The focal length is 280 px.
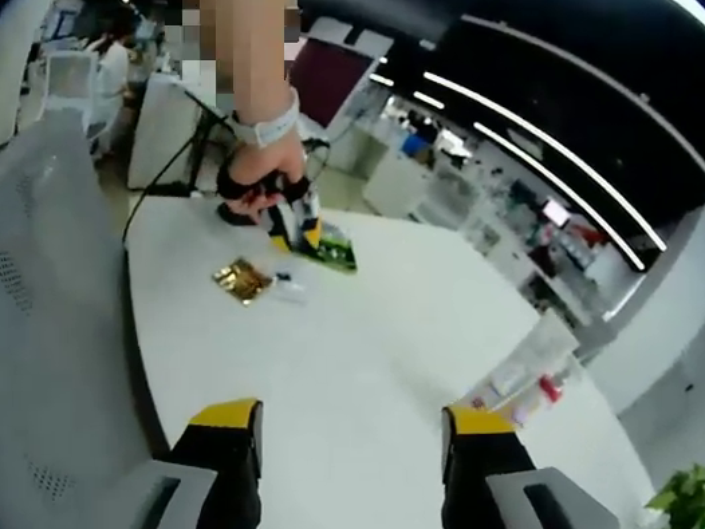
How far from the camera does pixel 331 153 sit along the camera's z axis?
350.3 cm

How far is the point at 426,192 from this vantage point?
2.117 m

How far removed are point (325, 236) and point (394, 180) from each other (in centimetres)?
250.2

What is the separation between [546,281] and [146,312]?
262.9cm

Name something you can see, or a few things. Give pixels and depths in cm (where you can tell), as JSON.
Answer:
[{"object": "green sachet", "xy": [337, 255], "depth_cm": 50.1}, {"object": "gold sachet", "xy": [243, 279], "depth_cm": 34.4}, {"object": "clear sachet", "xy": [291, 293]}, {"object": "tubes", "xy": [524, 376], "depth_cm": 27.3}]

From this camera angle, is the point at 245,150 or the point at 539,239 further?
the point at 539,239

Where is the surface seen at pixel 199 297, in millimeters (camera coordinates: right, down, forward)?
(-174, 37, 288)

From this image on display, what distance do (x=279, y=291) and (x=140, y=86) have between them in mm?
2031

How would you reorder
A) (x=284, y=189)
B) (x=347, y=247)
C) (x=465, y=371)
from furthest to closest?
(x=347, y=247)
(x=465, y=371)
(x=284, y=189)

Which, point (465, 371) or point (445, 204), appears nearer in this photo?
point (465, 371)

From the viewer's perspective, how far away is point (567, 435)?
41.3cm

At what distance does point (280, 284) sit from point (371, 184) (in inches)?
112.03

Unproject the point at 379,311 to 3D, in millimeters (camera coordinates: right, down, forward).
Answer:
(44, 74, 444)

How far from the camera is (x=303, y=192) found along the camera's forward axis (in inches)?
13.38

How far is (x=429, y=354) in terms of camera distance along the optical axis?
1.369ft

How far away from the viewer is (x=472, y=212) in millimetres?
1852

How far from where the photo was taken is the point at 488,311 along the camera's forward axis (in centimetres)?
68.2

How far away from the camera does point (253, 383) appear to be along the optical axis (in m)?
0.244
